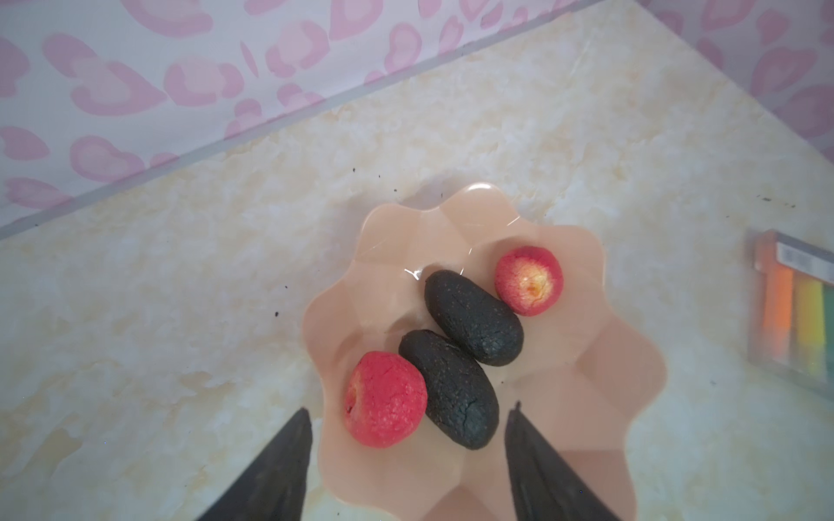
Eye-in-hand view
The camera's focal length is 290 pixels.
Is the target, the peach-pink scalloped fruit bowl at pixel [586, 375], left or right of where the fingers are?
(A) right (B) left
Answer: A
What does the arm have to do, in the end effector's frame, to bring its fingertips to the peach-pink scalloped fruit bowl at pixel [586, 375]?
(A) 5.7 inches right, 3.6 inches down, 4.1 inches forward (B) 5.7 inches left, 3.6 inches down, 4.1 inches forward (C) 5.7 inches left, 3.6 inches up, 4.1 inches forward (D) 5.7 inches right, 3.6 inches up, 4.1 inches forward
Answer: A
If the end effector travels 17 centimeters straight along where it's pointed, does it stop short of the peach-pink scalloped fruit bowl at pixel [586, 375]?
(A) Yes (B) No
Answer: B
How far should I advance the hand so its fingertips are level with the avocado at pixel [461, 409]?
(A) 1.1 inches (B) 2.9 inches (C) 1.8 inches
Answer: B
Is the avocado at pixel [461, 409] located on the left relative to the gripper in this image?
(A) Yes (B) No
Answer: B
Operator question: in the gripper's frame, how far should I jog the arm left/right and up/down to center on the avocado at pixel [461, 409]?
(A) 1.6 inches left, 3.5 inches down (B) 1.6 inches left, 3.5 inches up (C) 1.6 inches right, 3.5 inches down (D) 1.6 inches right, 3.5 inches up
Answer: C
